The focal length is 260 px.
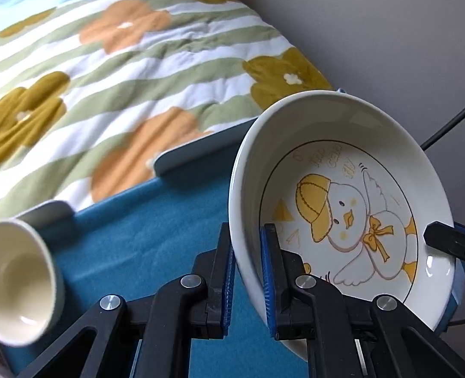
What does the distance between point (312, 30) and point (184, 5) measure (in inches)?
17.81

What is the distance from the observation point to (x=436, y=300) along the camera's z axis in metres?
0.126

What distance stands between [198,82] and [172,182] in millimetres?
403

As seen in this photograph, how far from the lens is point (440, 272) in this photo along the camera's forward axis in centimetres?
13.9

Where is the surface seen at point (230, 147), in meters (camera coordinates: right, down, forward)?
(-0.002, -0.050, 0.316)

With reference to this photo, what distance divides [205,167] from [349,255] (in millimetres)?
196

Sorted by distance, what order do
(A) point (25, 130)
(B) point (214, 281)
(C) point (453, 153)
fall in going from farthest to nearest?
(C) point (453, 153) > (A) point (25, 130) > (B) point (214, 281)

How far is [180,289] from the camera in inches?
2.97

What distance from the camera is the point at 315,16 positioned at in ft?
2.384

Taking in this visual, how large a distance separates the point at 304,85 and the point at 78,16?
0.757m

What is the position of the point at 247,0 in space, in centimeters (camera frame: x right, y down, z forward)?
(5.1, -82.4, 95.3)

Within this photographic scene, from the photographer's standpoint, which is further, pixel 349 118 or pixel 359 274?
pixel 349 118

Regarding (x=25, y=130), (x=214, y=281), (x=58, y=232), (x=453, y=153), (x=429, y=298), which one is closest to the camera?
(x=214, y=281)

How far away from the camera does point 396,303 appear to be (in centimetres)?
6.2

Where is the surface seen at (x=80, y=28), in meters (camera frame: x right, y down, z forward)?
(-0.485, -0.478, 0.606)

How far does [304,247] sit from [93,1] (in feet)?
3.280

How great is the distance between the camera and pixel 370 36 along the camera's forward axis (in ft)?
1.969

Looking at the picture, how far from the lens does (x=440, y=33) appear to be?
415 mm

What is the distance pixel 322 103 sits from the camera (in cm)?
15.9

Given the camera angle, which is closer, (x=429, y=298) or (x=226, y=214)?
(x=429, y=298)

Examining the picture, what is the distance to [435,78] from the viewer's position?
493 mm

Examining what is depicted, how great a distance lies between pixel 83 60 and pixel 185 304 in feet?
2.393

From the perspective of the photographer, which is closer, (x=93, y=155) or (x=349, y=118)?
(x=349, y=118)
